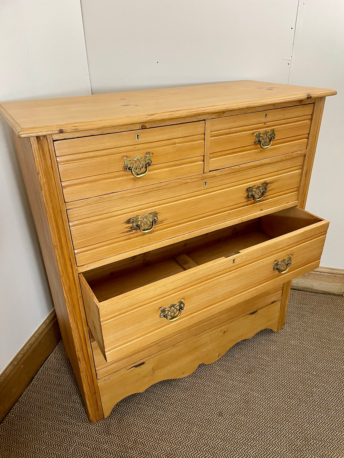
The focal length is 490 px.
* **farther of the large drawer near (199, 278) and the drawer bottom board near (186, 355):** the drawer bottom board
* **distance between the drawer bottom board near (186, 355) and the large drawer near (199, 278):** 0.46 metres
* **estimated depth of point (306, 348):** 2.04 metres
